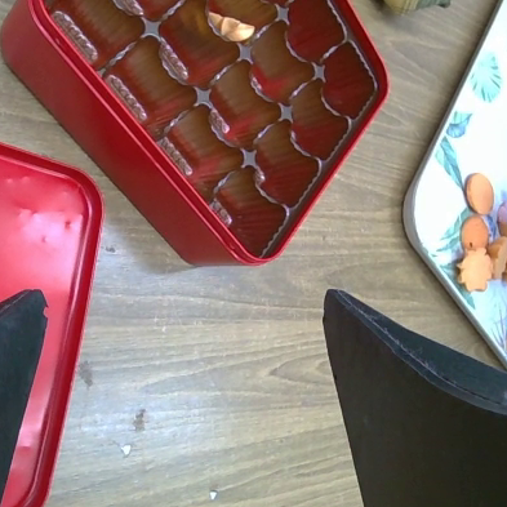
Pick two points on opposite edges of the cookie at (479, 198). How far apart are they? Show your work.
True size ≈ 4.0 cm
Edge pixels: (479, 173), (479, 213)
Apparent size = 213 − 173 = 40 px
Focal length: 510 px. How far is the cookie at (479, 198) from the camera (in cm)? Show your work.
Depth = focal length × true size ÷ apparent size = 510 × 4.0 ÷ 40 = 51.0 cm
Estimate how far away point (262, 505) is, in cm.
33.5
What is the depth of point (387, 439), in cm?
9.9
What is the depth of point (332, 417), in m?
0.377
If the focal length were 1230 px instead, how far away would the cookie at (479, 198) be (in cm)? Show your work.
Depth = focal length × true size ÷ apparent size = 1230 × 4.0 ÷ 40 = 123.0 cm
